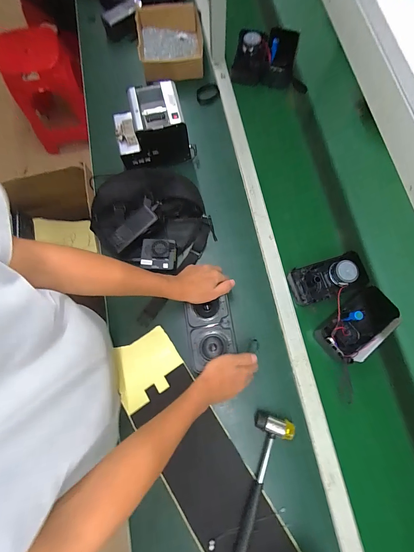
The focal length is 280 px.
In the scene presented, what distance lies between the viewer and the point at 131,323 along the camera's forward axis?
66.7 cm

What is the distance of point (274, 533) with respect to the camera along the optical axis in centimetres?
55.9

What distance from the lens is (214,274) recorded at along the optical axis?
0.57m

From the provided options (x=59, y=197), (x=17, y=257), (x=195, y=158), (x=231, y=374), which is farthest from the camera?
(x=59, y=197)

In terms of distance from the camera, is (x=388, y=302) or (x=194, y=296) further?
(x=388, y=302)

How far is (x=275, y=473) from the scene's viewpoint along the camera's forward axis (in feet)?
1.93

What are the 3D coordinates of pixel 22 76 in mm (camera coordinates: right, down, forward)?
(-847, -930, 1289)

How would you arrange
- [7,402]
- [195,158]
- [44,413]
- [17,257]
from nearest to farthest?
[7,402]
[44,413]
[17,257]
[195,158]

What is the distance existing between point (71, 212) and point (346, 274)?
98.4 cm

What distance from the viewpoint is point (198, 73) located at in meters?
0.81

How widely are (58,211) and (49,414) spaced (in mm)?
948

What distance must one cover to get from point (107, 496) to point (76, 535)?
40 mm

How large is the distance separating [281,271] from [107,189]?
1.638ft

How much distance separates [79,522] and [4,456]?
0.14 metres

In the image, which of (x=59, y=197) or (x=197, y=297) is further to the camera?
(x=59, y=197)

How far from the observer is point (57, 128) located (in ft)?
5.18

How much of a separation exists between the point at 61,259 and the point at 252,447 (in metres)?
0.52

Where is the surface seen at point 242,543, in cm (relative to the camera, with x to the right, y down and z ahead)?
(7.1, 50.2, 55.1)

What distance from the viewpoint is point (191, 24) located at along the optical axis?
34.30 inches

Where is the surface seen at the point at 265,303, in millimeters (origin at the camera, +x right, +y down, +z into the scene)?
(146, 63, 667)

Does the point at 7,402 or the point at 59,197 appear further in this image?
the point at 59,197

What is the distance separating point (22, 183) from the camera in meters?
0.94

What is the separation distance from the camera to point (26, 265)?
0.38m
